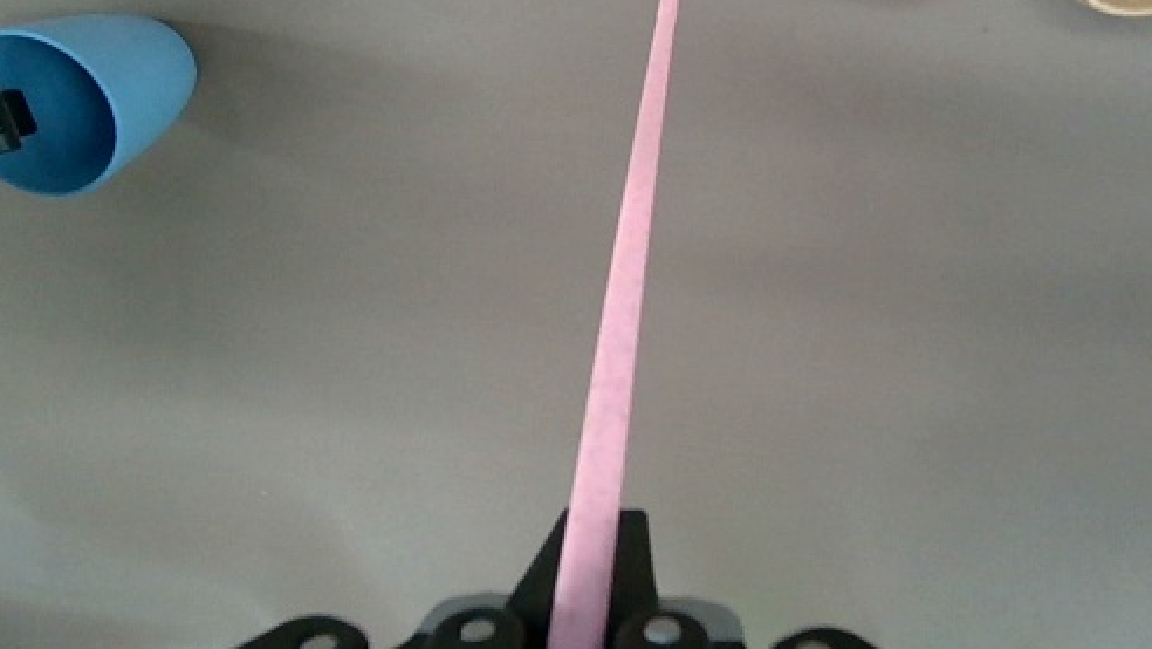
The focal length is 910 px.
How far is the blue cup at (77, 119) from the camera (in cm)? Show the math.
Real size ≈ 8.1 cm
Endpoints: (61, 20), (89, 191)
Size in pixels = √((89 − 61)² + (191 − 20)²) = 173 px
Distance from the camera = focal length × real size ÷ size in pixels = 910 × 8.1 ÷ 173 = 42.6 cm
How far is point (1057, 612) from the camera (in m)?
0.64
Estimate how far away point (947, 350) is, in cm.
55.9
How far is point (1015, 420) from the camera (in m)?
0.58
